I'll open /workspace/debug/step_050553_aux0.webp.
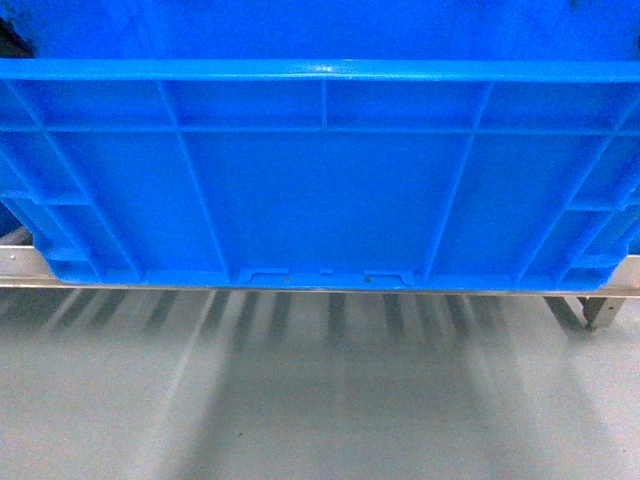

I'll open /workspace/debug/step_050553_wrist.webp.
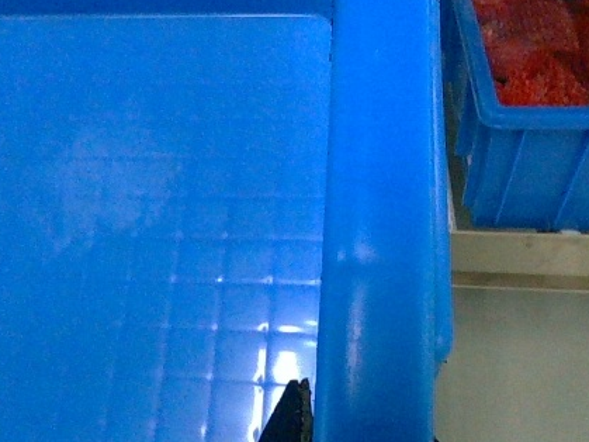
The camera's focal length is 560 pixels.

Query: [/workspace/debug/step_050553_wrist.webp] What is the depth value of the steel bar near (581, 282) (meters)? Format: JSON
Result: {"estimate_m": 0.744}
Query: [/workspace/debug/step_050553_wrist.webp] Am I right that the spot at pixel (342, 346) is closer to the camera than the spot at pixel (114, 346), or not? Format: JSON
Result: {"estimate": true}
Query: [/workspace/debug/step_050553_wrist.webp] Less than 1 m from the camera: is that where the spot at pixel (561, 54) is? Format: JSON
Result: {"estimate": true}
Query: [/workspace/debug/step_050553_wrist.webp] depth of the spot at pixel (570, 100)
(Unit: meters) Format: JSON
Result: {"estimate_m": 0.751}
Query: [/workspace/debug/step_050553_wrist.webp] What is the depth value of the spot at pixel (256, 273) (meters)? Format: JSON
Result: {"estimate_m": 0.257}
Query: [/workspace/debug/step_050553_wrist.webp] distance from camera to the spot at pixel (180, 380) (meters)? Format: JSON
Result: {"estimate_m": 0.231}
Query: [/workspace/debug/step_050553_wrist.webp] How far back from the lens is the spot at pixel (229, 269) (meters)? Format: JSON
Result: {"estimate_m": 0.258}
